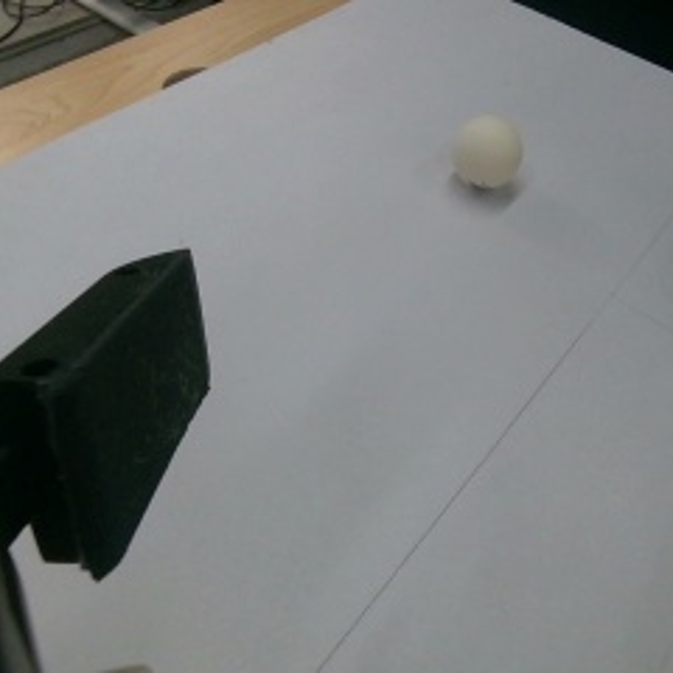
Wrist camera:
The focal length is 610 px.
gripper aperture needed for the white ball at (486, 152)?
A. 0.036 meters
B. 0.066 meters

A

